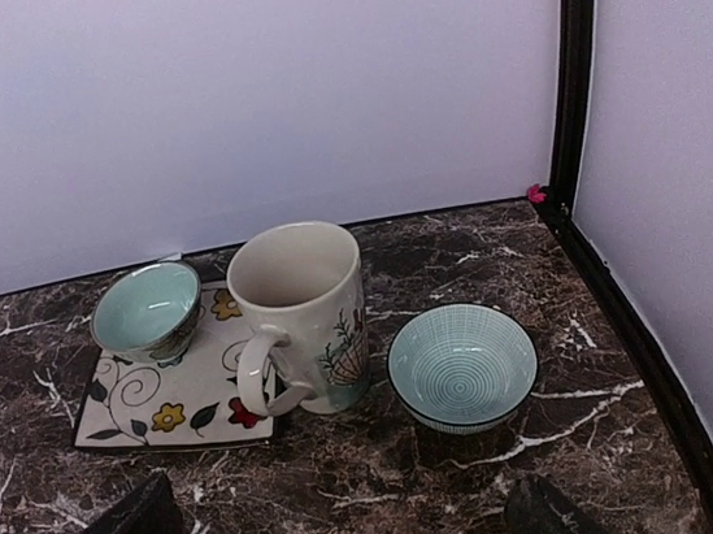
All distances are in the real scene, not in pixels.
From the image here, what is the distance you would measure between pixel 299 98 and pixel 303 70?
33 millimetres

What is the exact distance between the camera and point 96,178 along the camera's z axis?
19.89 inches

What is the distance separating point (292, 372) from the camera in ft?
1.02

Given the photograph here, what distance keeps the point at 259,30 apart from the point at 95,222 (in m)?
0.34

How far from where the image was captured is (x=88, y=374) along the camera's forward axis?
16.62 inches

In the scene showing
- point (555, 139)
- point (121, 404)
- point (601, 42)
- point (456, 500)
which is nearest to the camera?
point (456, 500)

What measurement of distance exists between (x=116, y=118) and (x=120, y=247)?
0.642 feet

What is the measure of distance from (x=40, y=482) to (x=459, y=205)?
0.60m

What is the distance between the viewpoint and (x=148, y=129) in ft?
1.56

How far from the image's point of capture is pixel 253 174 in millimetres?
533

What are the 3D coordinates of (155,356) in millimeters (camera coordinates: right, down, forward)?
(-181, 80, 367)

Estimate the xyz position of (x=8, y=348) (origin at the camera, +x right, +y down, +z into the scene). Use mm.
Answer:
(-474, 109, 471)

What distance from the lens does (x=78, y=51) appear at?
401 millimetres

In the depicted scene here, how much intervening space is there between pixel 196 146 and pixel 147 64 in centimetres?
11.8

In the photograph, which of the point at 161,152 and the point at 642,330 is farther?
the point at 161,152

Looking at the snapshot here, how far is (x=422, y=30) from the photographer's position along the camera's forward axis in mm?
441

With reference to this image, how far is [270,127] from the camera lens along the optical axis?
1.636 ft

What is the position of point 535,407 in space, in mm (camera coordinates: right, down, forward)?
(148, 114, 334)

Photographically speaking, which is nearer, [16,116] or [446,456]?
[446,456]

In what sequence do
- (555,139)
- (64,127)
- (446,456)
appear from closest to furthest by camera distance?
(446,456)
(64,127)
(555,139)

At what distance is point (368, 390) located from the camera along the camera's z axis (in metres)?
0.37

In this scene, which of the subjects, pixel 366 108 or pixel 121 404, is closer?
pixel 121 404

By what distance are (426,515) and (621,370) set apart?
0.21 metres
